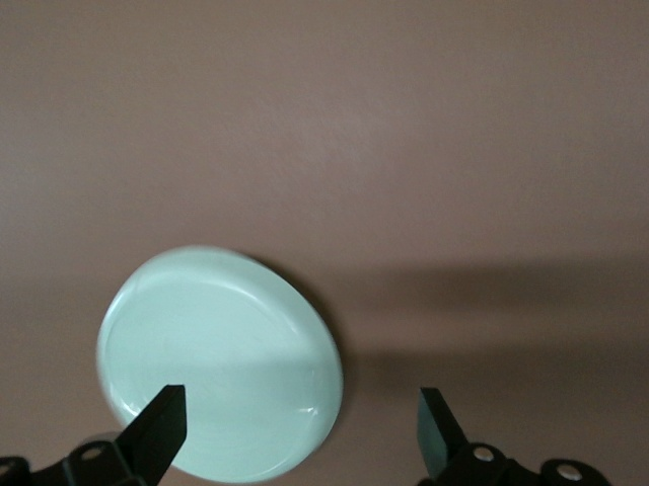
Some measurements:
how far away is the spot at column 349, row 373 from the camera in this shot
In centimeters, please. 27.9 centimeters
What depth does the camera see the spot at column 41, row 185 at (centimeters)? 30.7 centimeters
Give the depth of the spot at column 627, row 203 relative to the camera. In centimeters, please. 22.7 centimeters
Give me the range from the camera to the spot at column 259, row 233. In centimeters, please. 28.2 centimeters
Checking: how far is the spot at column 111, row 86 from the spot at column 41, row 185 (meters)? 0.100 meters
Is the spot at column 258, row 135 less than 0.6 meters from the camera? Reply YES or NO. YES
